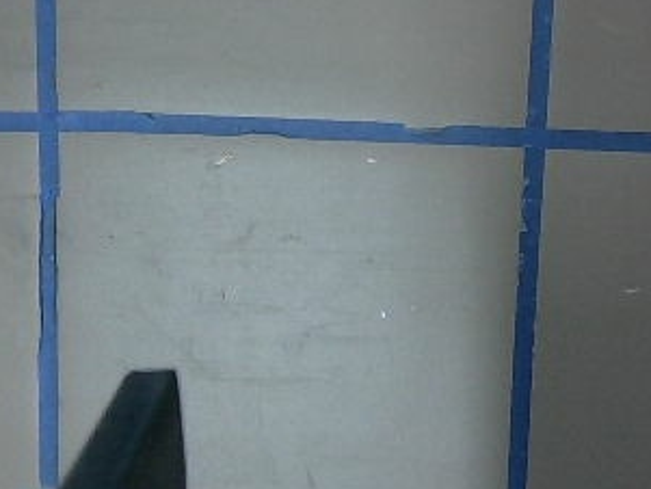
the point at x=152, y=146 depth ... 0.51 meters
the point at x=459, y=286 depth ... 0.50 meters
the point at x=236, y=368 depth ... 0.53 meters
